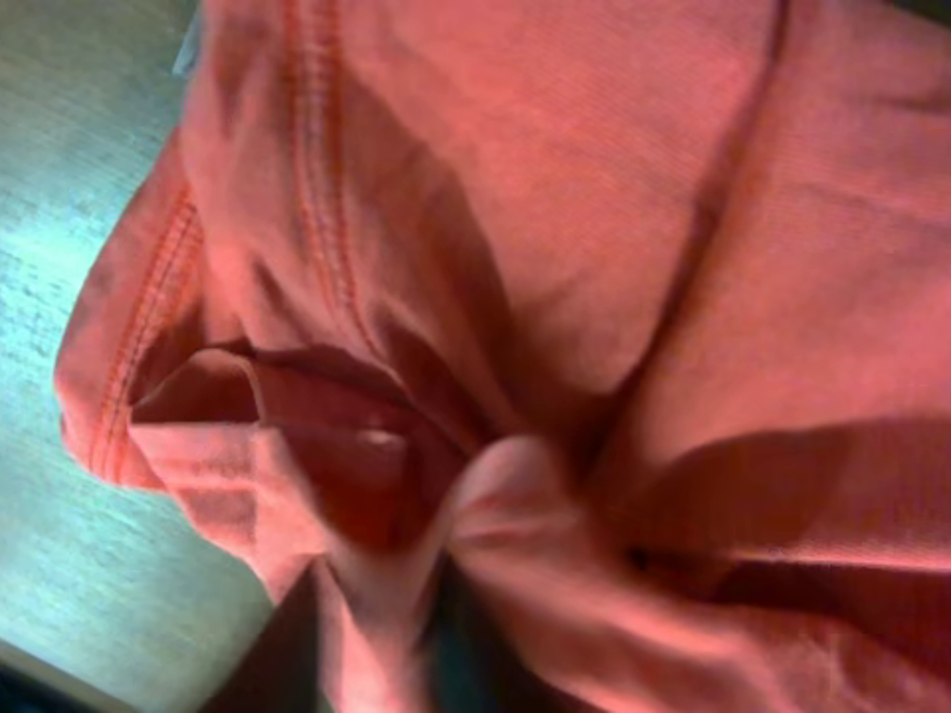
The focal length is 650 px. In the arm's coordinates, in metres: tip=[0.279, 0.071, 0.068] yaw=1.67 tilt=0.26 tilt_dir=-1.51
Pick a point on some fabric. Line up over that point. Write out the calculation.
Fabric: at (547, 313)
Where the gripper would land: (443, 427)
Gap right in the image ≈ 0.018 m
Gap up in the image ≈ 0.022 m
Image right, in the arm's axes = (cos(yaw), sin(yaw)) = (cos(1.67), sin(1.67)) = (-0.099, 0.995)
Image up, in the arm's axes = (-sin(yaw), cos(yaw)) = (-0.995, -0.099)
Move = gap right × image right + gap up × image up = 0.018 × (-0.099, 0.995) + 0.022 × (-0.995, -0.099) = (-0.024, 0.016) m
Goal = tip + move = (0.279, 0.071) + (-0.024, 0.016) = (0.255, 0.087) m
Distance to move = √((-0.024)² + 0.016²) = 0.029 m
Lined up to begin with (within 0.02 m)? 0.029 ≥ 0.02, so no
